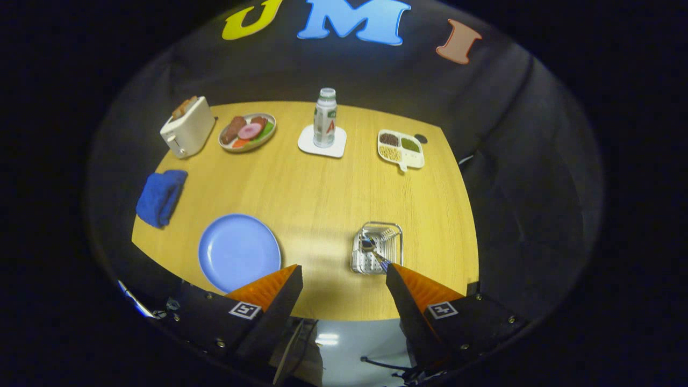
Input: Compute the norm of the vector from the surface at column 399, row 116 to the surface at column 461, row 156. Reply in plain English.
Output: Approximately 16.3 in.
Input: Can you measure the surface at column 337, row 77 to the surface at column 249, row 257? Reply in plain English.
Output: roughly 26.3 in
Input: Which one is more in the foreground, the surface at column 255, row 268 or the surface at column 461, row 156? Reply in plain English.
Output: Going with the surface at column 255, row 268.
Input: How far are the surface at column 404, row 107 and the surface at column 264, row 249 from each other? Reply in plain English.
Output: Just about 27.8 in.
Input: Is the surface at column 264, row 249 in excess of 7 in from the lens? Yes or no?
Output: yes
Input: Between the surface at column 337, row 77 and the surface at column 399, row 116, which is further from where the shot was taken? Reply in plain English.
Output: The surface at column 399, row 116 is further.
